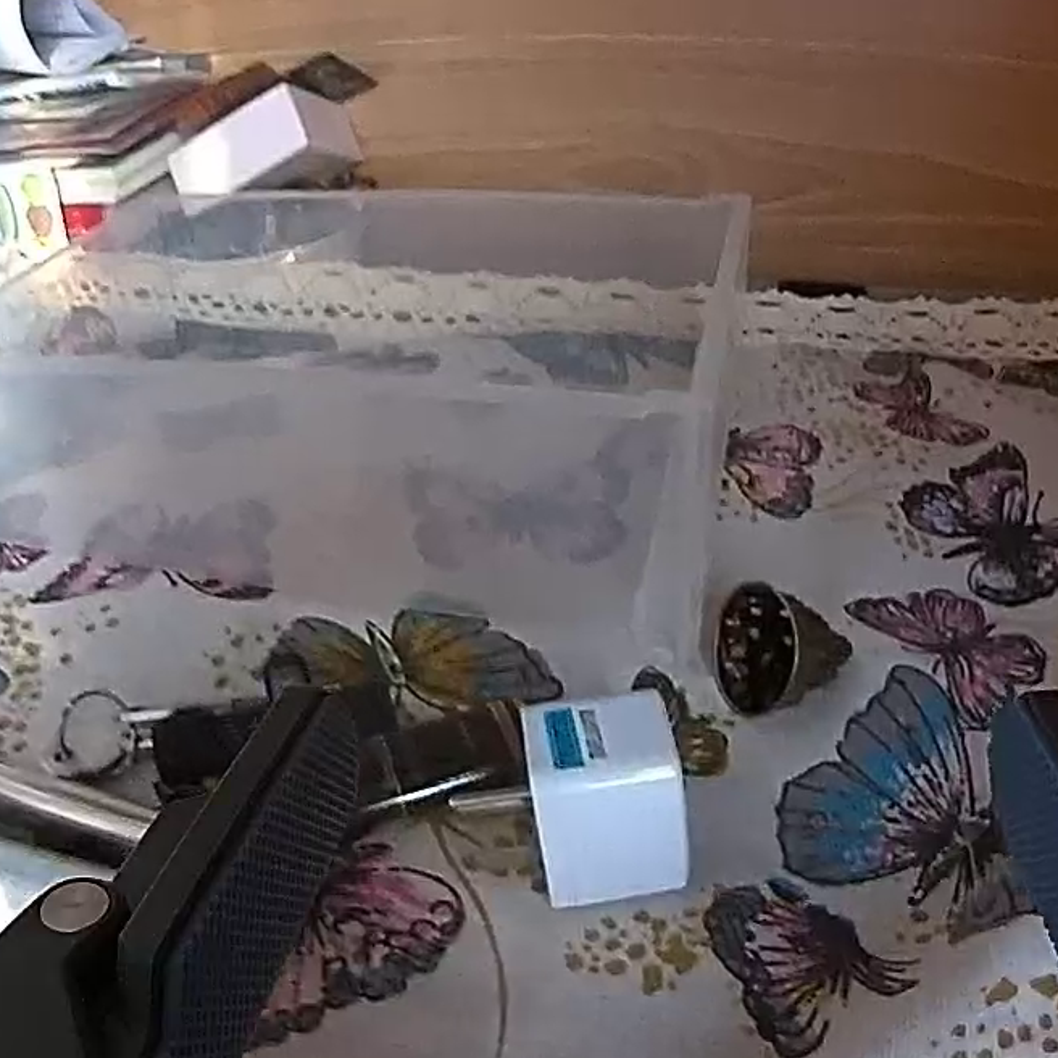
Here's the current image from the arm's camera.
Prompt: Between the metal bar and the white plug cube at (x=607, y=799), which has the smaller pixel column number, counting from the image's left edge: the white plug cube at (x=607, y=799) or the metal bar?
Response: the metal bar

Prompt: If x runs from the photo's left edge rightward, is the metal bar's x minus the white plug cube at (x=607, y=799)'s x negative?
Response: yes

